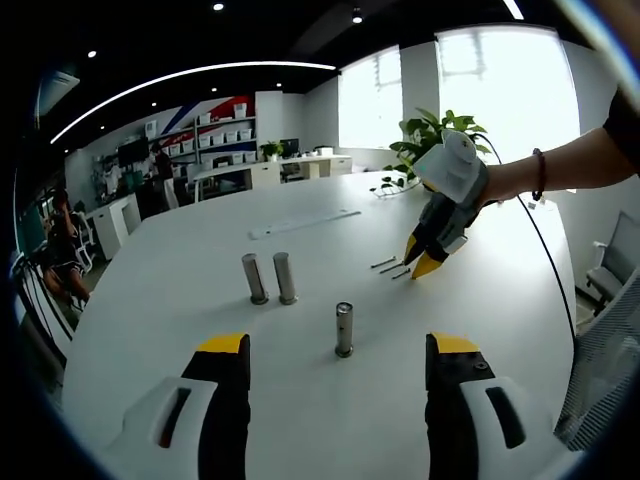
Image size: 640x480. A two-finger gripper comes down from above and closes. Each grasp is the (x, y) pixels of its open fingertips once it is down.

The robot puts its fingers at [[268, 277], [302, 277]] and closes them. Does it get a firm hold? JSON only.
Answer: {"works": true}

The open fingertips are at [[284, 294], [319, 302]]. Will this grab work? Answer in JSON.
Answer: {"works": false, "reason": "misses"}

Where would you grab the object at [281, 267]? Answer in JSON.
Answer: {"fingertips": [[271, 281], [297, 274]]}

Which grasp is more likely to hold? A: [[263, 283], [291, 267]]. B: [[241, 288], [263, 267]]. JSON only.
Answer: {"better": "B", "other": "slips"}

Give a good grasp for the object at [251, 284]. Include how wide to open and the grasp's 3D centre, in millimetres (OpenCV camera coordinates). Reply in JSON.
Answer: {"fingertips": [[239, 282], [270, 274]], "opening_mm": 41, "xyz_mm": [-98, 43, 251]}

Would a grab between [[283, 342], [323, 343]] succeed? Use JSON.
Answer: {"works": false, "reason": "misses"}

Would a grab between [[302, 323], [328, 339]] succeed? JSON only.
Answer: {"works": false, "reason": "finger_hits_object"}

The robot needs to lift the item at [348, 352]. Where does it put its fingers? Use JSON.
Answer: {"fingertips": [[325, 331], [364, 331]]}

